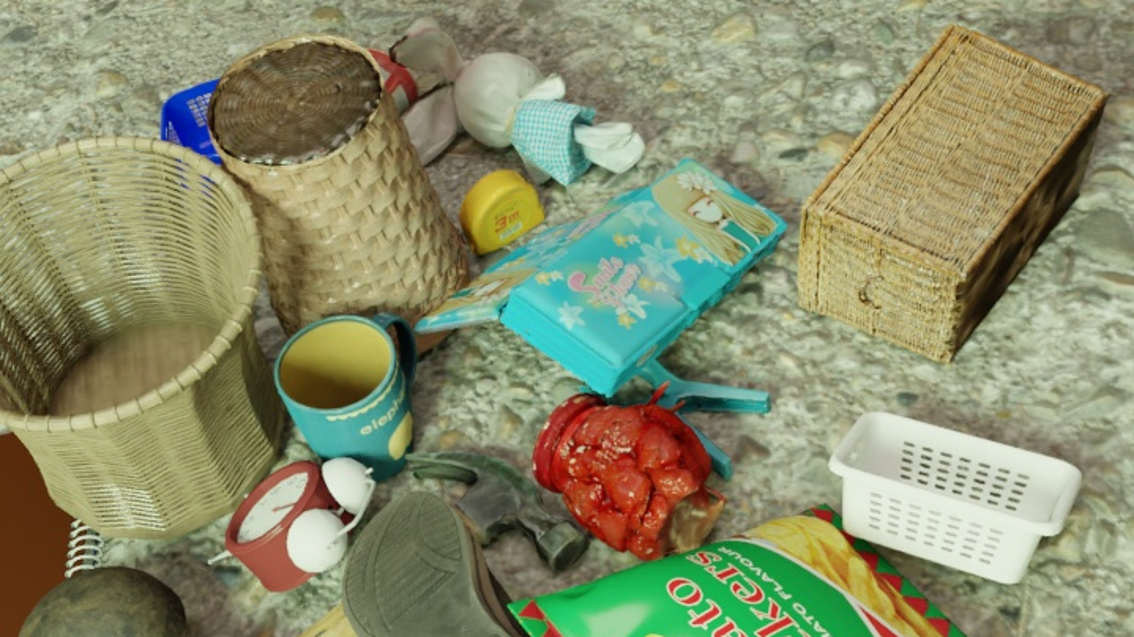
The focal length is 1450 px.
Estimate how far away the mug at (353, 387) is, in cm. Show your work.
Endpoints: (377, 314), (377, 480)
Physical size ≈ 11.4 cm
Apparent size = 480 - 314 = 166 px
Distance from the camera = focal length * physical size / apparent size = 1450 * 11.4 / 166 = 99.6 cm
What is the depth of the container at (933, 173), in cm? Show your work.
Endpoints: (1046, 64), (845, 323)
Physical size ≈ 21.7 cm
Apparent size = sqrt((1046 - 845)^2 + (323 - 64)^2) = 328 px
Distance from the camera = focal length * physical size / apparent size = 1450 * 21.7 / 328 = 95.9 cm
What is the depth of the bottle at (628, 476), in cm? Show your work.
Endpoints: (533, 473), (711, 473)
Physical size ≈ 11.3 cm
Apparent size = 711 - 533 = 178 px
Distance from the camera = focal length * physical size / apparent size = 1450 * 11.3 / 178 = 92.1 cm
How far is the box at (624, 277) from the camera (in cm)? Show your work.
Endpoints: (416, 328), (785, 226)
Physical size ≈ 26.6 cm
Apparent size = sqrt((785 - 416)^2 + (328 - 226)^2) = 383 px
Distance from the camera = focal length * physical size / apparent size = 1450 * 26.6 / 383 = 100.7 cm
